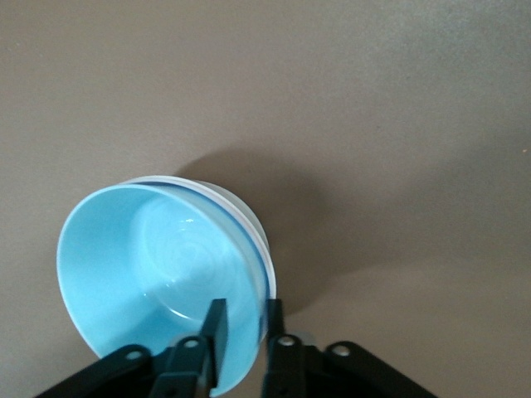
**Hey, is the blue bowl at pixel (158, 278) within 10 cm of your fingertips right now?**
yep

**How far away from the viewer does the spot at pixel (241, 217) sit?**
16.8 cm

**What planar nudge makes the fingers point straight at the spot at pixel (241, 217)?**
left by 0.3 cm, then up by 5.0 cm

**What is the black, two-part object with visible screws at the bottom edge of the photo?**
It is a gripper with two jaws.

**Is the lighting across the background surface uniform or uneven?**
The lighting is uneven, with some areas of the surface noticeably darker because of soft shadows.

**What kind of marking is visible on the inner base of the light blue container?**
Faint concentric circular rings are visible on its inner base.

